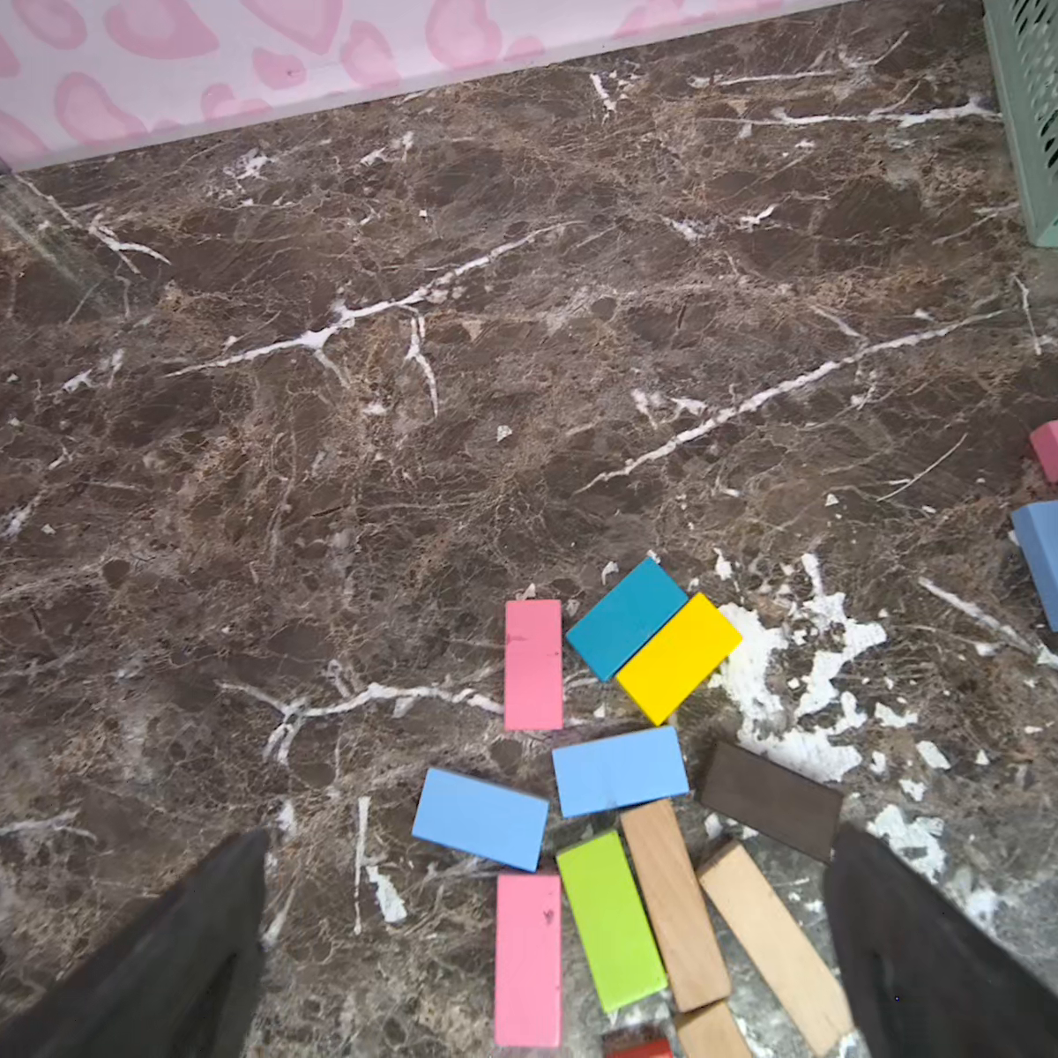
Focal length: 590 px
Report the depth value at the light blue block at (614, 773). (in inches) Return JSON.
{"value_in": 11.0}

What's your best estimate of how long the light blue block at (614, 773) is in inches? Return JSON.
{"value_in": 2.4}

